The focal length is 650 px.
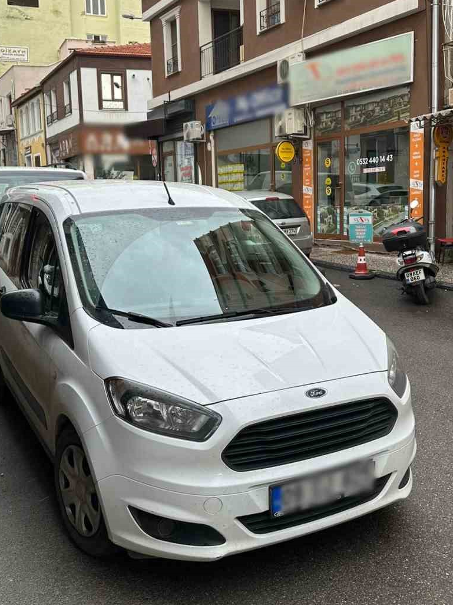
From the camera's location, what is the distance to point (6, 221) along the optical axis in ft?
18.0

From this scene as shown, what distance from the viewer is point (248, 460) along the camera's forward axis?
2.79 m

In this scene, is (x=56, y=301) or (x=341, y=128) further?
(x=341, y=128)

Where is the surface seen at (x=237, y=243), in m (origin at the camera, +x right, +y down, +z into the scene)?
(0.07, -0.37, 4.05)

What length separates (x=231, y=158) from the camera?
21307 millimetres

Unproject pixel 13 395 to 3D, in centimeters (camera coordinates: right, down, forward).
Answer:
(-156, 68, 494)

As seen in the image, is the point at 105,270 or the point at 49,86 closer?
the point at 105,270

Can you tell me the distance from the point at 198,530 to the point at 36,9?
51.0 meters

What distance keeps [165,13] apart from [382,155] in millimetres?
13665

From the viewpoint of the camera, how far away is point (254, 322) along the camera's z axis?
3411 mm

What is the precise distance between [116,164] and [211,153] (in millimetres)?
8811

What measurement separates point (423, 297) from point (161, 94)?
1900cm

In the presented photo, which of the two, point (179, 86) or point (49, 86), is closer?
point (179, 86)

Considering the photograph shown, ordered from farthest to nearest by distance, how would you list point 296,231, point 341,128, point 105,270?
point 341,128 > point 296,231 > point 105,270

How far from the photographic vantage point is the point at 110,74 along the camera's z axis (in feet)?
110

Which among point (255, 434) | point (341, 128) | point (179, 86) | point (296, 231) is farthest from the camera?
point (179, 86)

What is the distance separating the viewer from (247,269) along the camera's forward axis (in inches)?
155

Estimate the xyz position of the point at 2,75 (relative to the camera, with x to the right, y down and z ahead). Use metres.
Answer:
(-16.57, -16.87, 48.59)

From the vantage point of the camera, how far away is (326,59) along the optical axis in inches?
631

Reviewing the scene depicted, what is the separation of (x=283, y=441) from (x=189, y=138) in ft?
69.0

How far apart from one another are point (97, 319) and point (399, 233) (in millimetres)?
6962

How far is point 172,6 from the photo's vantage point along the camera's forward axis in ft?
78.0

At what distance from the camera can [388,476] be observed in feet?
10.3
